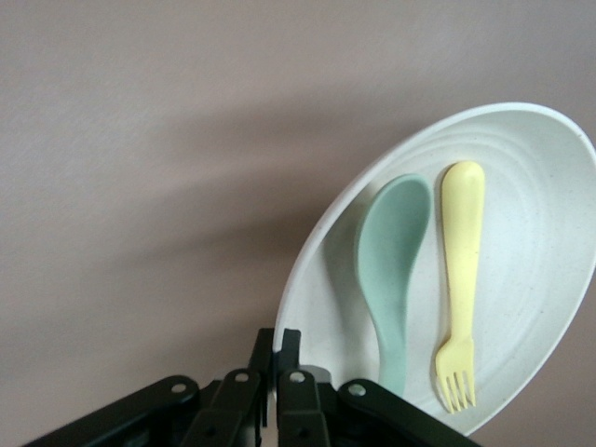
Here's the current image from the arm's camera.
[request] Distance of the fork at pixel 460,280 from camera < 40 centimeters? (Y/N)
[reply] Y
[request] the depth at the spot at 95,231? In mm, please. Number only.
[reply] 261
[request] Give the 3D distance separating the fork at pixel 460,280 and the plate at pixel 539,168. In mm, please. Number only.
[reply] 70
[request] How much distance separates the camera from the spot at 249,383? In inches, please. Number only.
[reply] 4.5
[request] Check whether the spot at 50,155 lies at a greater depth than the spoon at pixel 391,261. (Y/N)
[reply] Y
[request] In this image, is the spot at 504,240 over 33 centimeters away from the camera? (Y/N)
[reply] N
